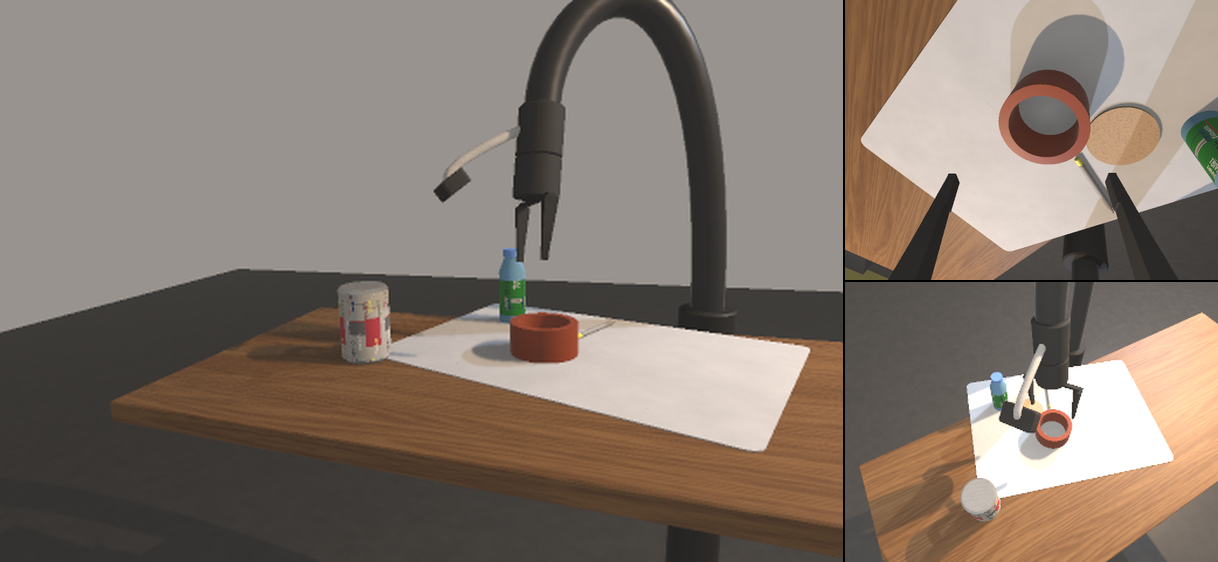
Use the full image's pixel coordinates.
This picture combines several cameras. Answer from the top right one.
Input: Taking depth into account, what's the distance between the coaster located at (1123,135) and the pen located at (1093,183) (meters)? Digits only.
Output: 0.086
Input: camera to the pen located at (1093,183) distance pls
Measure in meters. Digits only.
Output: 0.308
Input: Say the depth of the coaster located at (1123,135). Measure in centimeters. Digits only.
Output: 26.1
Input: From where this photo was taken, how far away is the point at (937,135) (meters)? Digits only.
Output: 0.324
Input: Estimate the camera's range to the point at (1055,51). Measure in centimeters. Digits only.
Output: 22.4
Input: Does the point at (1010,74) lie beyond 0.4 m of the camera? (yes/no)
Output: no
